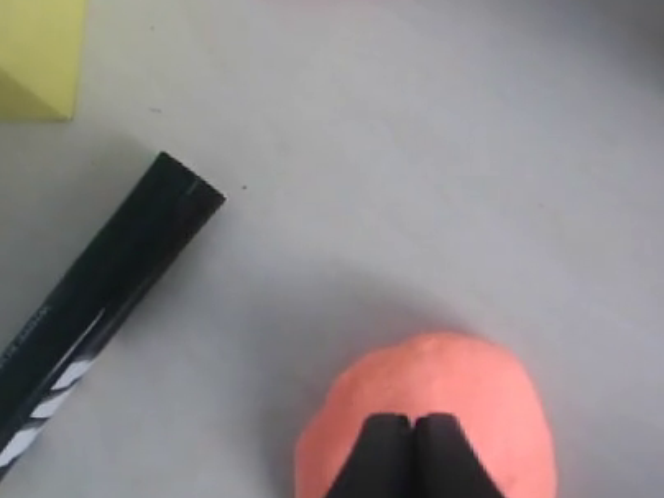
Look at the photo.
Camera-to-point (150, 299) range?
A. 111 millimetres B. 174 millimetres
B

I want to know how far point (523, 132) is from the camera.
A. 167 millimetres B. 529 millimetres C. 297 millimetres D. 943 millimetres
A

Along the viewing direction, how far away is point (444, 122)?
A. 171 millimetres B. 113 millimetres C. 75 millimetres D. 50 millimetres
A

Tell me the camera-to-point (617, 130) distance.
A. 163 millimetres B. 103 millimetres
A

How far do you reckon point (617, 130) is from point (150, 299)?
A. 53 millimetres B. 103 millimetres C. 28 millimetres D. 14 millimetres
B

